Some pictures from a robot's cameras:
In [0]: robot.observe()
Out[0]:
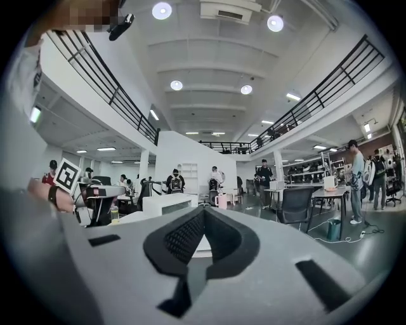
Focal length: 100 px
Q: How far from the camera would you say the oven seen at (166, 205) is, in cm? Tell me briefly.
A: Estimated at 59 cm.
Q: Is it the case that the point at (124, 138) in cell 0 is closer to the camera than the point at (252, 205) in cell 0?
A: yes
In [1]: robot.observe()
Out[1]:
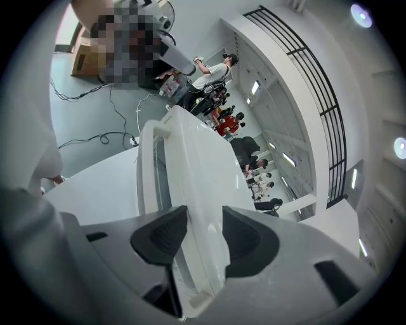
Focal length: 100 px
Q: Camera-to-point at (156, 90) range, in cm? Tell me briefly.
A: I'd say 191 cm.
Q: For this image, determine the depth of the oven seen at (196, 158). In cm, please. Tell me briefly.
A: 14 cm from the camera.
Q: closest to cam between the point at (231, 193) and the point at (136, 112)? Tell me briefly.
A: The point at (231, 193) is nearer.
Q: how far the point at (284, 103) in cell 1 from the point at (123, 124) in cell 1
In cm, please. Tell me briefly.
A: Close to 379 cm.
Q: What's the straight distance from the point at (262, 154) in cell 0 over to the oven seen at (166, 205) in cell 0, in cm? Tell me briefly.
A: Around 567 cm, point to point.
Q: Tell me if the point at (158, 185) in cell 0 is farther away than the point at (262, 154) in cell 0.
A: no
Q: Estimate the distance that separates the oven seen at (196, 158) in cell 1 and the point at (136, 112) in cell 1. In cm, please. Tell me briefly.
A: The distance is about 165 cm.
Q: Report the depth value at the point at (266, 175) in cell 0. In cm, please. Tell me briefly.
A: About 312 cm.
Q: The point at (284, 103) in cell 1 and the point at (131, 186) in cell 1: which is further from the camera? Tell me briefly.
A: That's the point at (284, 103) in cell 1.
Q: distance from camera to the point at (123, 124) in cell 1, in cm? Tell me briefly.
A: Close to 97 cm.
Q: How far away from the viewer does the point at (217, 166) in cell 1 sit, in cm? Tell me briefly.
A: It's roughly 19 cm from the lens.
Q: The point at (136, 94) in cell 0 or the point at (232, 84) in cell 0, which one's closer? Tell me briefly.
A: The point at (136, 94) in cell 0.
